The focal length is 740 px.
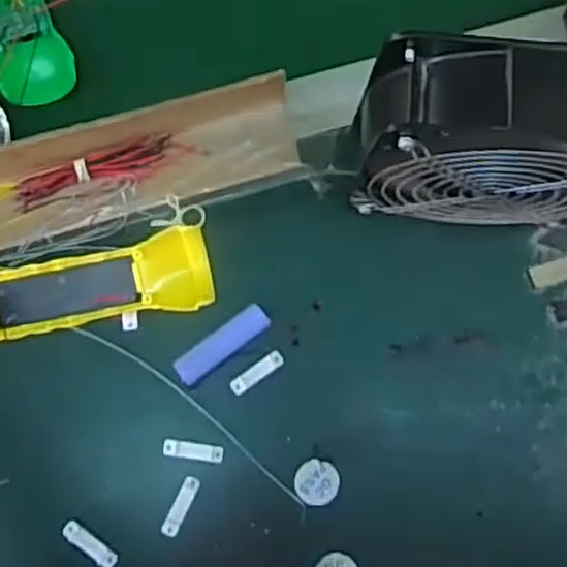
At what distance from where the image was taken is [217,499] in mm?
508

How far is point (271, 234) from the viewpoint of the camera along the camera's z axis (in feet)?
1.637

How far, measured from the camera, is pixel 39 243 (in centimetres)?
48.2

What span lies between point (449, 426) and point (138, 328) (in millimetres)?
212

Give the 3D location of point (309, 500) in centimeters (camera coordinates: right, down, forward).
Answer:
(1.6, 13.8, 47.6)

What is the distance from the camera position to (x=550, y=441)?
48.9 cm

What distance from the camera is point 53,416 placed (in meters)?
0.511

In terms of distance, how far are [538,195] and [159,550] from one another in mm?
332

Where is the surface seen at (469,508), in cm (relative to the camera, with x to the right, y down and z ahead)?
(11.9, 14.4, 48.1)

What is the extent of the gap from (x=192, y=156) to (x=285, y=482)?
22.1cm

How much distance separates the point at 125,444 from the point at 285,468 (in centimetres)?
12.0

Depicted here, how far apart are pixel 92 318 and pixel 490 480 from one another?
0.276m

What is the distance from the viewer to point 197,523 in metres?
0.504

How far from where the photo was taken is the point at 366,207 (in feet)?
1.596

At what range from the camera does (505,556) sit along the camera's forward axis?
0.475 m

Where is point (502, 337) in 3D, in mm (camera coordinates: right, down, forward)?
(145, 35, 497)

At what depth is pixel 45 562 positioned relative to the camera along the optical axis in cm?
49.3
